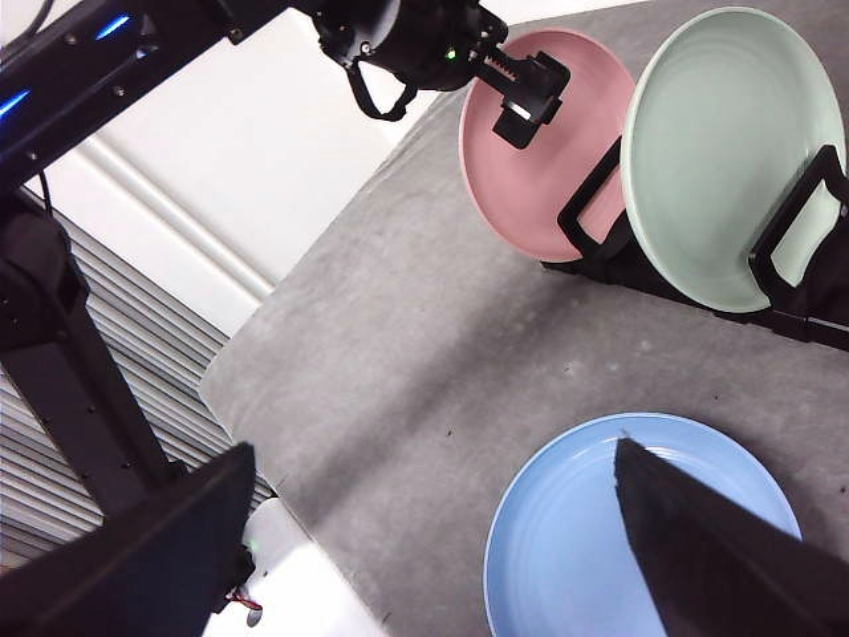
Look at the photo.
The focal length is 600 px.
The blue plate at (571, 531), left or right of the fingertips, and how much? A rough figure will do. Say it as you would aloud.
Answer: ten centimetres to the right
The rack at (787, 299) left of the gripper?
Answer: no
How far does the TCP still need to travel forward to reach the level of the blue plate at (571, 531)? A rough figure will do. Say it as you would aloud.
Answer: twenty-four centimetres
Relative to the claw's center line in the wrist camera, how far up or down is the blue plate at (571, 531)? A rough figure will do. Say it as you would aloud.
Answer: twenty-two centimetres down
